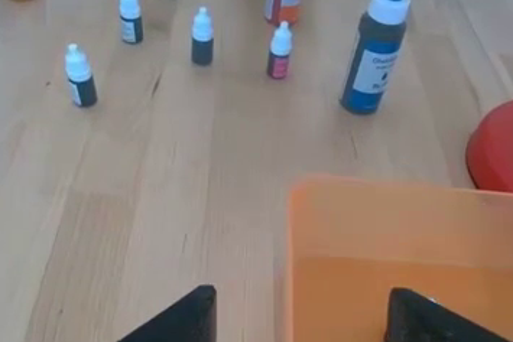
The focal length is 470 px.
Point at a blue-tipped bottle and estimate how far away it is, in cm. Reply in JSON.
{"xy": [383, 25], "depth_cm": 33.5}
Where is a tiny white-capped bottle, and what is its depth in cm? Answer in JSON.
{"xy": [78, 71], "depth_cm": 34.8}
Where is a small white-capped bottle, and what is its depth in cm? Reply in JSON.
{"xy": [204, 35], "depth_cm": 40.0}
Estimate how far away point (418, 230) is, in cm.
28.9
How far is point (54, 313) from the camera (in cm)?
26.8
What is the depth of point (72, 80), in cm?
35.3
